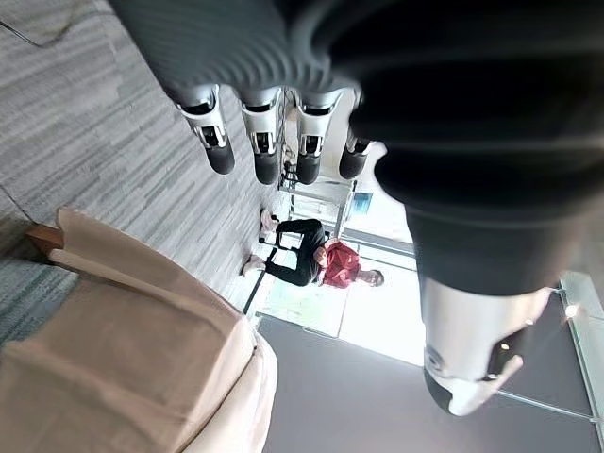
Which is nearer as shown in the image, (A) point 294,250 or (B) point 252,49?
(B) point 252,49

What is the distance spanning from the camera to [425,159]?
0.245 feet

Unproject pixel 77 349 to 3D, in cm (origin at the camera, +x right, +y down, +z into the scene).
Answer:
(-38.2, 17.8, 49.4)

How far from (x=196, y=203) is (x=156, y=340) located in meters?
0.836

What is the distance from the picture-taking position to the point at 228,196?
1.529 meters

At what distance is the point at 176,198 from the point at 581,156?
119.1cm

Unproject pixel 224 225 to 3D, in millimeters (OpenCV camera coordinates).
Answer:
(-442, -96, 1562)

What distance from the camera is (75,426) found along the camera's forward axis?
1.438 ft

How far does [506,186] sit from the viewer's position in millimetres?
67

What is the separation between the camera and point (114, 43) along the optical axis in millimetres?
717

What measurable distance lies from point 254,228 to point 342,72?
196.8 cm

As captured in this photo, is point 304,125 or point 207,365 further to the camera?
point 207,365

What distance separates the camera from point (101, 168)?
0.774m

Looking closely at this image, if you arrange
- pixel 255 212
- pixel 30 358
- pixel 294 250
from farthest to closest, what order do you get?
pixel 294 250
pixel 255 212
pixel 30 358

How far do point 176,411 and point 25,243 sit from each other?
19.55 inches

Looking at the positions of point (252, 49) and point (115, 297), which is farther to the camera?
point (115, 297)

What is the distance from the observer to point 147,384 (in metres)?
0.487

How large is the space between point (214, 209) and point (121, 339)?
978mm

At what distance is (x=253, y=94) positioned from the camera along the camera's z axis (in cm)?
10.5

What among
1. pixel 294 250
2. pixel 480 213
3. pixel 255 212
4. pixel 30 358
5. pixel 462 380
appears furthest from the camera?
pixel 294 250

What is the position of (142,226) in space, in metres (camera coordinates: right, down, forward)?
(-0.543, -0.056, 0.974)

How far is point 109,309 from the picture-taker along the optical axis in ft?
1.780

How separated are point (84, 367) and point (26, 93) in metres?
0.529
